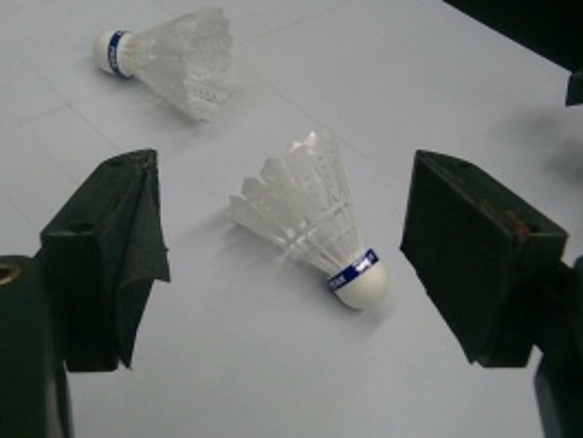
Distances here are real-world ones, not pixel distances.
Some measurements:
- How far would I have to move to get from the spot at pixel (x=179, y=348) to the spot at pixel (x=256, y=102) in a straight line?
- 17.8 cm
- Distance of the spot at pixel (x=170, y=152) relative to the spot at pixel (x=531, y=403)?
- 21.6 cm
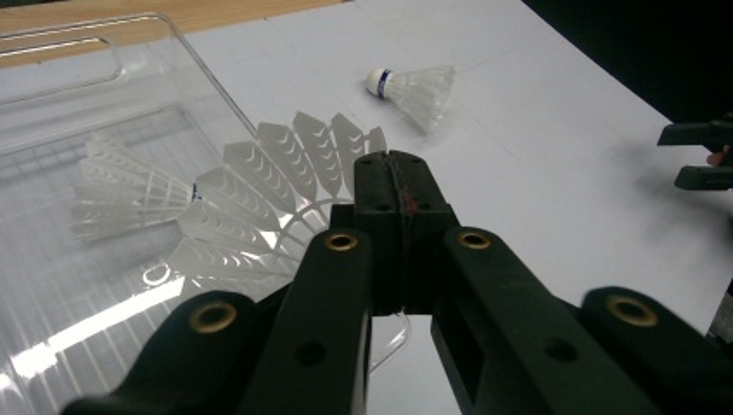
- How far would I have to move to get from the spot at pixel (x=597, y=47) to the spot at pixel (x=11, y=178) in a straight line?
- 72.3 cm
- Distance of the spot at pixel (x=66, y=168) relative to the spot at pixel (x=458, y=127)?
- 32.9 cm
